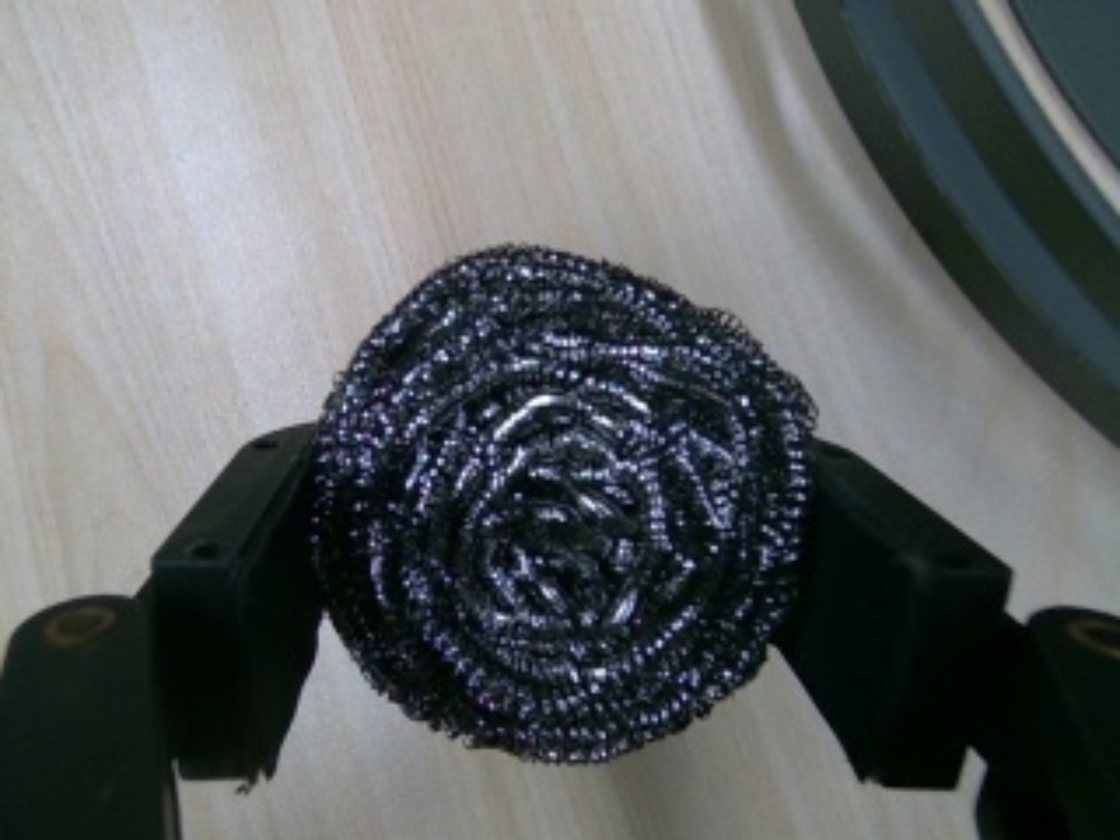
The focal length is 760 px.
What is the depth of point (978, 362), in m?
0.145
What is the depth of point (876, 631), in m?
0.065
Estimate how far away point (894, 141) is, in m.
0.137
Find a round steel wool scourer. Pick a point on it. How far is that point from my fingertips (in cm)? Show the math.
Where the fingertips would meet: pixel (524, 463), depth: about 11.2 cm
Round steel wool scourer: pixel (565, 428), depth: about 6.6 cm
Forward = object depth - fingertip depth = 6.6 - 11.2 = -4.6 cm
Right of the fingertips: about 0.0 cm
Down from the fingertips: about -0.6 cm
Straight-line distance = sqrt(forward^2 + right^2 + down^2) = sqrt((-4.6)^2 + 0.0^2 + (-0.6)^2) = 4.6 cm
